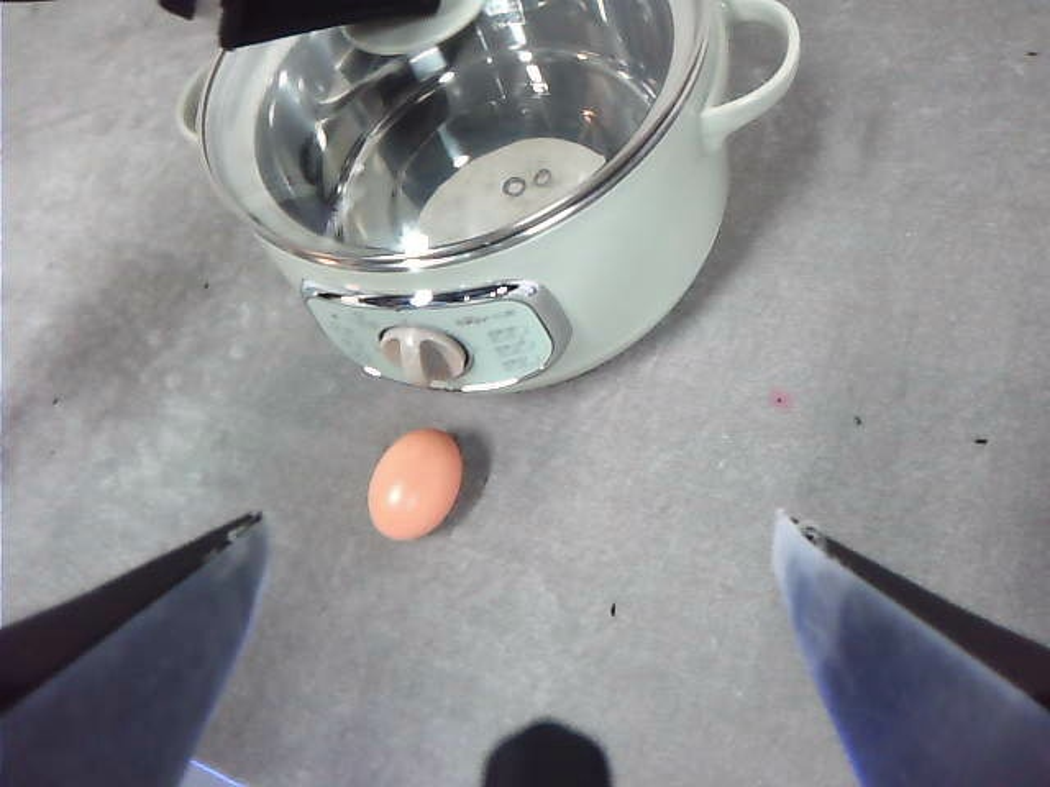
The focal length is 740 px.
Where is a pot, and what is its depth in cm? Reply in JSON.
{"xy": [483, 187], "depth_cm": 45.0}
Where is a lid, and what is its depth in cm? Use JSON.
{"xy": [420, 156], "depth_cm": 45.1}
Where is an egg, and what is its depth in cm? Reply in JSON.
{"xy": [414, 487], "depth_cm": 35.9}
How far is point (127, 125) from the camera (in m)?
0.59
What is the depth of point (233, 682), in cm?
37.4
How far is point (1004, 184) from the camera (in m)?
0.39
